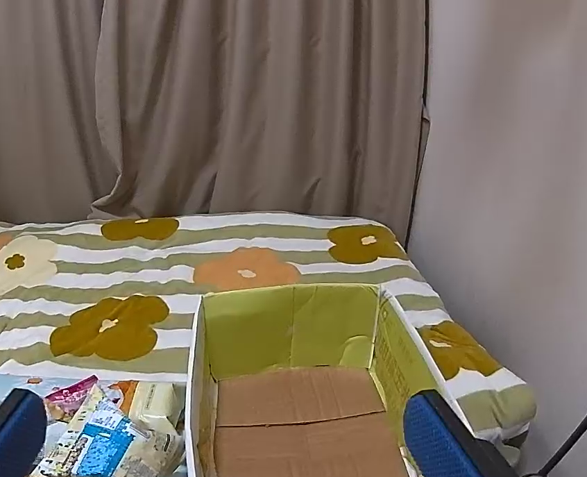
Input: the surface at x=377, y=289 further than 30 centimeters from cam
a. Yes
b. No
Output: a. Yes
Input: Am I right that the surface at x=332, y=138 is closer to the camera than the empty yellow box @ x=313, y=410, or not?
a. Yes
b. No
Output: b. No
Input: depth check: the surface at x=87, y=60 beyond the surface at x=386, y=182?
a. Yes
b. No
Output: b. No
Input: What depth does the camera see the surface at x=157, y=324 at?
a. 42.3 centimeters
b. 93.0 centimeters
Output: b. 93.0 centimeters
Input: I need to know which is nearer the camera, the surface at x=474, y=347 or the surface at x=350, y=95.
a. the surface at x=350, y=95
b. the surface at x=474, y=347
Output: b. the surface at x=474, y=347
